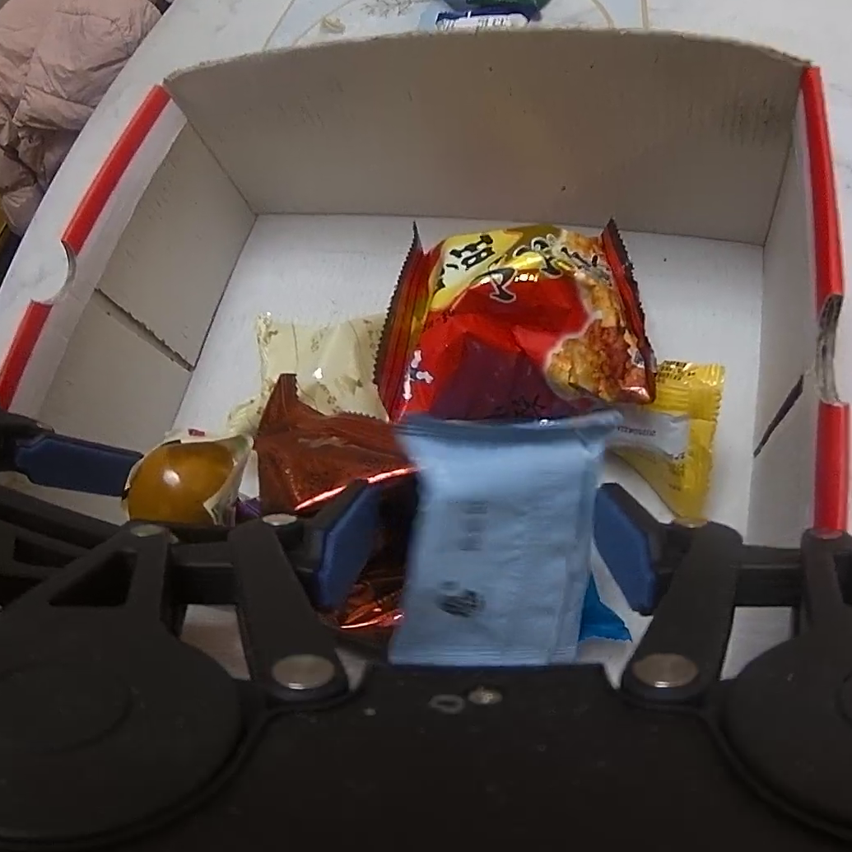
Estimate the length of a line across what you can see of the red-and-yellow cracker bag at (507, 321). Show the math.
True size ≈ 7.7 cm
Edges: (412, 323), (642, 319)
Apparent size = √((642 - 412)² + (323 - 319)²) = 230 px
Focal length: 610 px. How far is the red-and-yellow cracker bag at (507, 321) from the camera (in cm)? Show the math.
Distance = focal length · true size / apparent size = 610 · 7.7 / 230 = 20.4 cm
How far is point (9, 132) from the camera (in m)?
0.82
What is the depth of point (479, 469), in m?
0.14
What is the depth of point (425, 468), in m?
0.14
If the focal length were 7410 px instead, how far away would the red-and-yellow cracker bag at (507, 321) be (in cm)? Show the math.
Distance = focal length · true size / apparent size = 7410 · 7.7 / 230 = 248.1 cm
